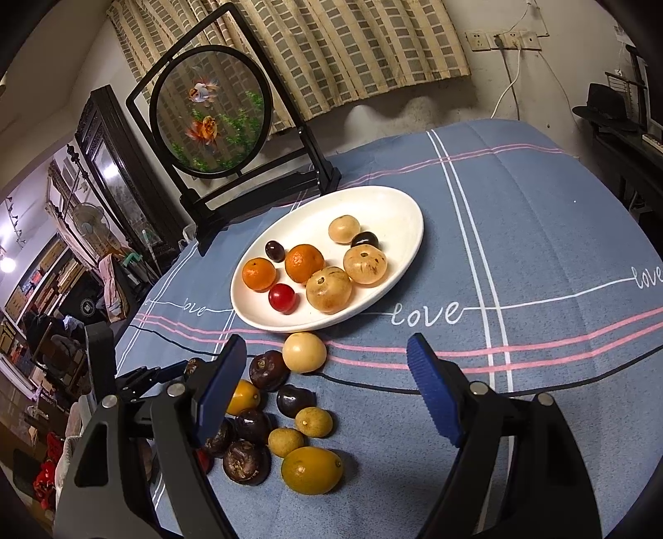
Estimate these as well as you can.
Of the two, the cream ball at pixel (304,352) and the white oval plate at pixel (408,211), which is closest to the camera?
cream ball
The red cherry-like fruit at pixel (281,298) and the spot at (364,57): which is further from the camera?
spot at (364,57)
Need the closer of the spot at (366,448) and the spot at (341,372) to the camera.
spot at (366,448)
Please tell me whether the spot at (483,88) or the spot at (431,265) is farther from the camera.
spot at (483,88)
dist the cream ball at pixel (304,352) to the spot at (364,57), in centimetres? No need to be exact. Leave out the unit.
95
